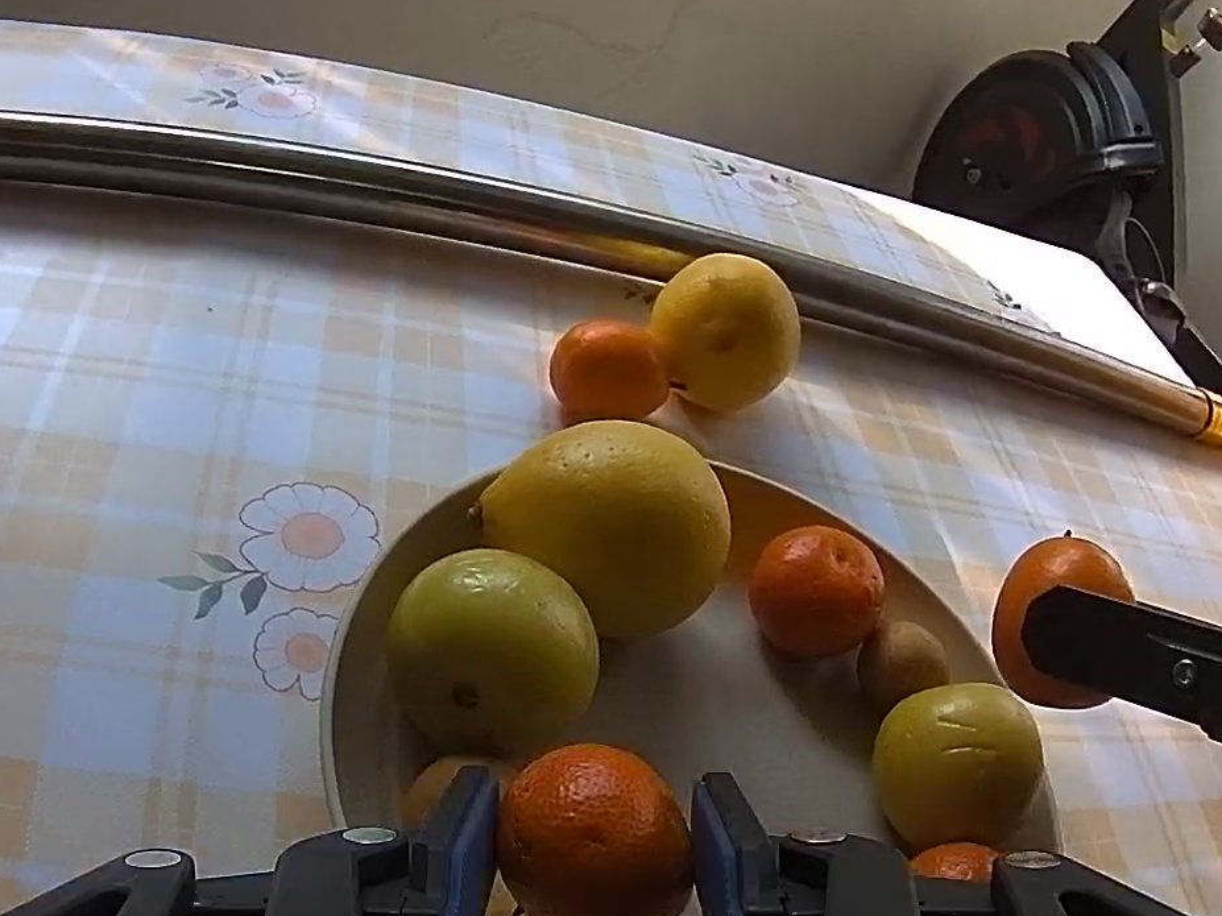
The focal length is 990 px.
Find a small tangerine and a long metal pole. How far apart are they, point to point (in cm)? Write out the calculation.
Small tangerine: pixel (609, 371), depth: about 31.2 cm
Long metal pole: pixel (214, 177), depth: about 32.7 cm
Difference across the image: about 16.6 cm
Depth difference = 32.7 - 31.2 = 1.5 cm
Straight-line distance = sqrt(difference across the image^2 + depth difference^2) = sqrt(16.6^2 + 1.5^2) = 16.7 cm
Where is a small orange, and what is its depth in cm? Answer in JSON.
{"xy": [596, 842], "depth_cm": 12.4}
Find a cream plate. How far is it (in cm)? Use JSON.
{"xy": [346, 671], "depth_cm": 20.1}
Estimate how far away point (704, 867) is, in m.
0.121
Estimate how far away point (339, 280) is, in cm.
33.5
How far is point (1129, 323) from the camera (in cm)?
62.2
